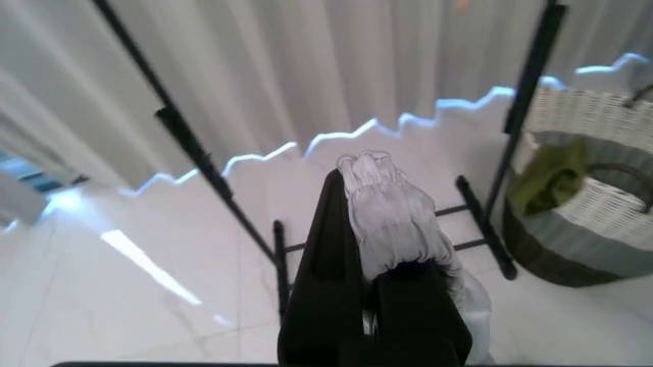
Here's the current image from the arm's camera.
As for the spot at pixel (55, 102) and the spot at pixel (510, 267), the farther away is the spot at pixel (55, 102).
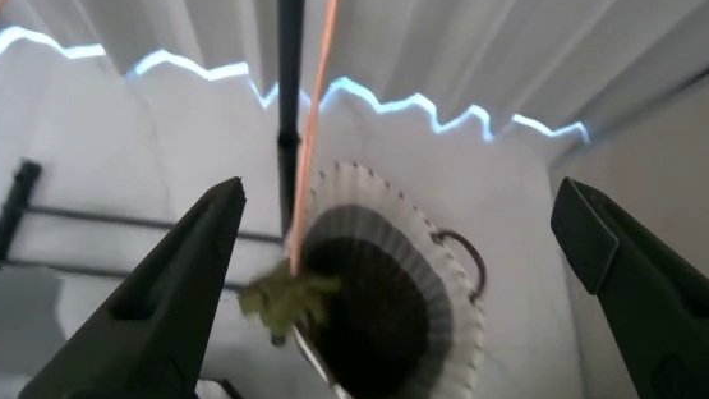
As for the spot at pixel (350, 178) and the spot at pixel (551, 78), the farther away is the spot at pixel (551, 78).
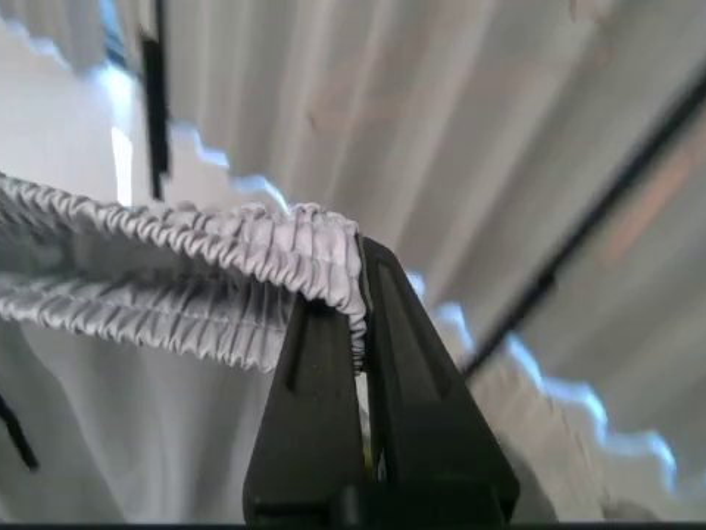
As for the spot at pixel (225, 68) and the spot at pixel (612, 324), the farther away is the spot at pixel (225, 68).
